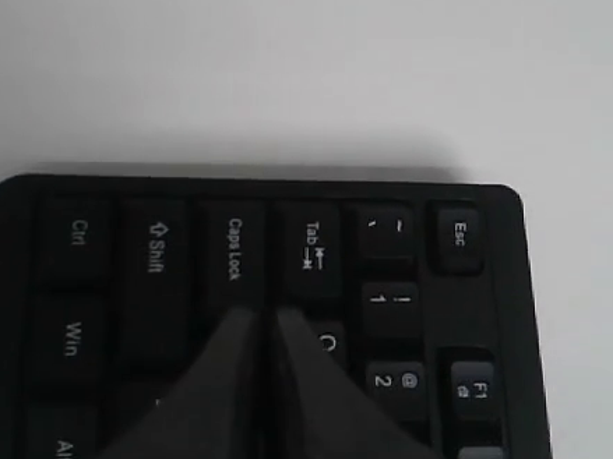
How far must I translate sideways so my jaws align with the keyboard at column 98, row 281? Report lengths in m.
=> 0.038 m left.
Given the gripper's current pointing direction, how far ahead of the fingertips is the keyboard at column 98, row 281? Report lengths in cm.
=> 4.4 cm.
